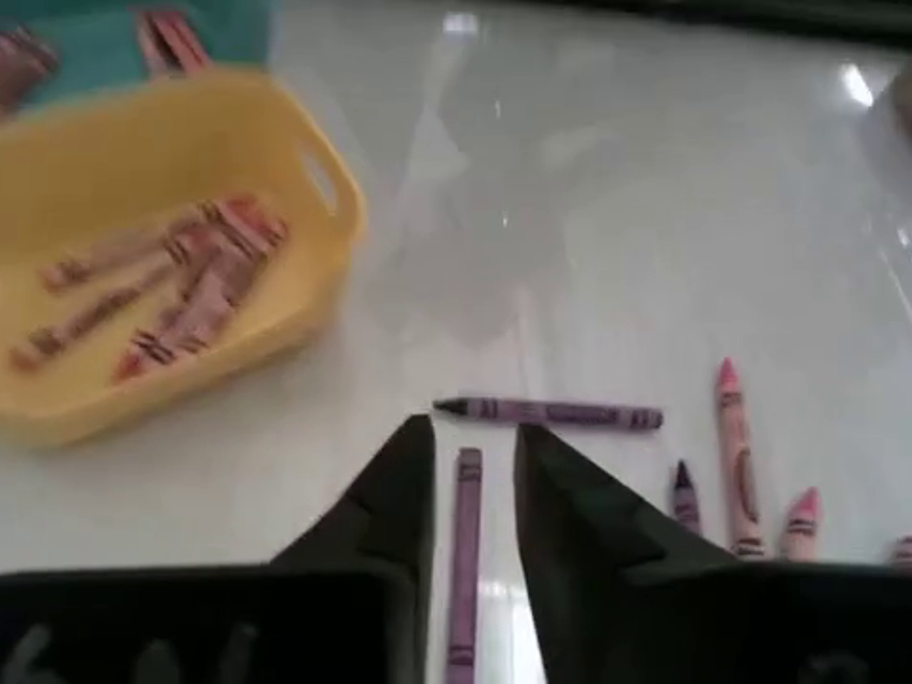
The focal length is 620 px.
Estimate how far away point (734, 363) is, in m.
0.280
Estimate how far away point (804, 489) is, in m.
0.247
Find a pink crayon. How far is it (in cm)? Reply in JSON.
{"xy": [798, 544], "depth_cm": 23.0}
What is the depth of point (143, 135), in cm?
23.6
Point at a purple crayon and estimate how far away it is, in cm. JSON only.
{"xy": [474, 407], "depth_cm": 24.5}
